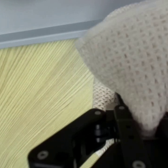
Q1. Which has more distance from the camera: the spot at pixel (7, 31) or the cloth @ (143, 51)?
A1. the spot at pixel (7, 31)

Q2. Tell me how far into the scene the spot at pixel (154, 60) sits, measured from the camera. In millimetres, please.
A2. ~106 mm

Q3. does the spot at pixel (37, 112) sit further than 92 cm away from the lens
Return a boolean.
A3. false

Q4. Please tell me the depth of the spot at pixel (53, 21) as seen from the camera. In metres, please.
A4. ~0.281 m

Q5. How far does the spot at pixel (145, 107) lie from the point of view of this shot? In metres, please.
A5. ~0.110 m

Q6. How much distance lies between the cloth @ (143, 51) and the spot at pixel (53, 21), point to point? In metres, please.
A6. ~0.211 m

